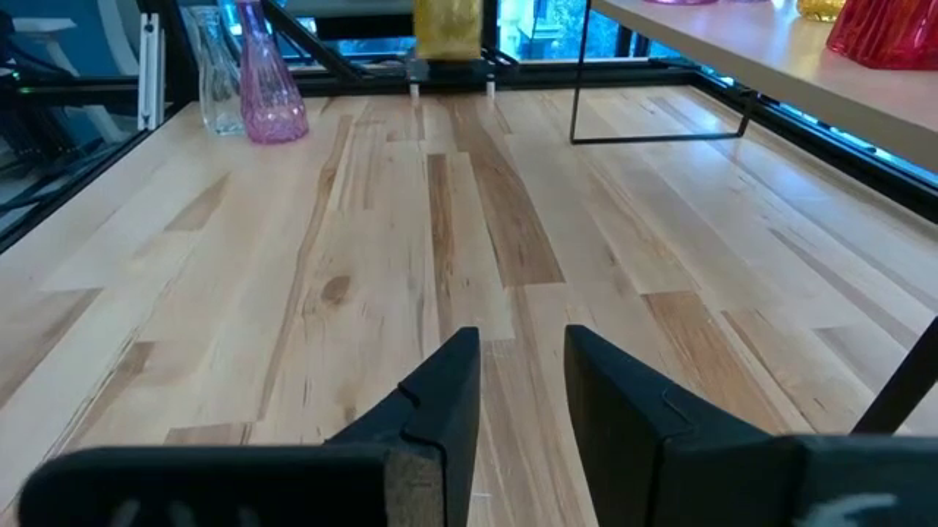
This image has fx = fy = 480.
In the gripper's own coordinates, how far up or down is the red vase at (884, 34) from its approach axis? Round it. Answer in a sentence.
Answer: To bring the jaws onto the red vase at (884, 34) vertically in the wrist view, the gripper should travel 8 cm up.
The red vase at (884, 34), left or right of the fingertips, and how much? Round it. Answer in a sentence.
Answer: Relative to the jaws, the side-to-side position of the red vase at (884, 34) is 17 cm to the right.
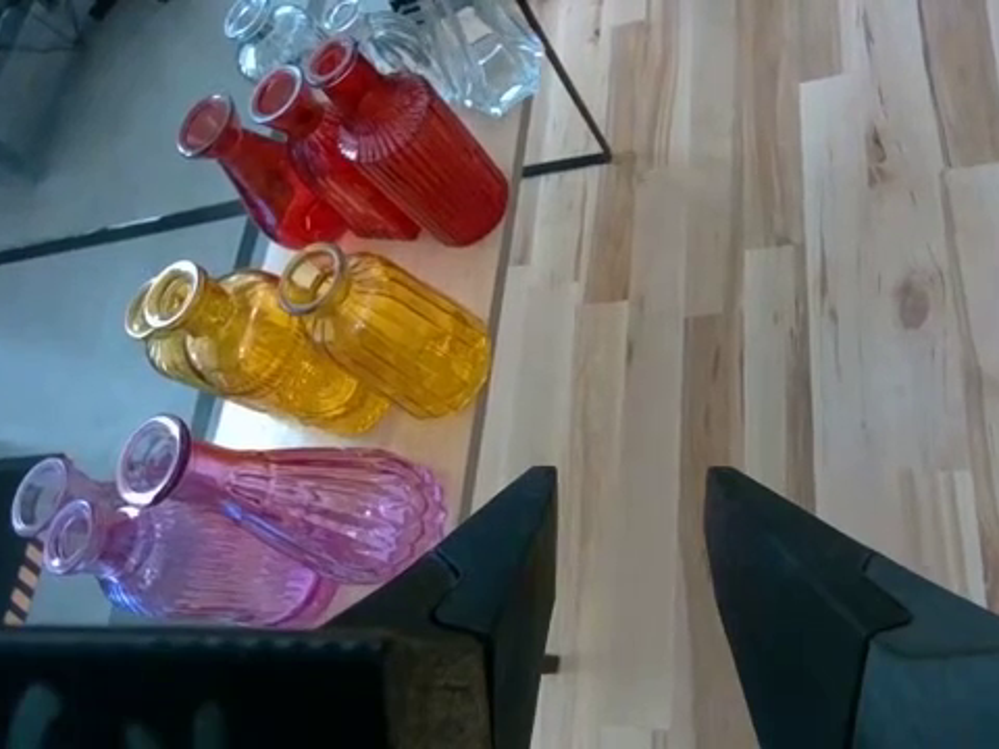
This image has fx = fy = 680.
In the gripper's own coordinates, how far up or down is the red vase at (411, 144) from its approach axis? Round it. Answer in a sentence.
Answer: To bring the jaws onto the red vase at (411, 144) vertically in the wrist view, the gripper should travel 5 cm up.
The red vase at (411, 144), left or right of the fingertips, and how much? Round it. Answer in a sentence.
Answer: Relative to the jaws, the side-to-side position of the red vase at (411, 144) is 10 cm to the left.
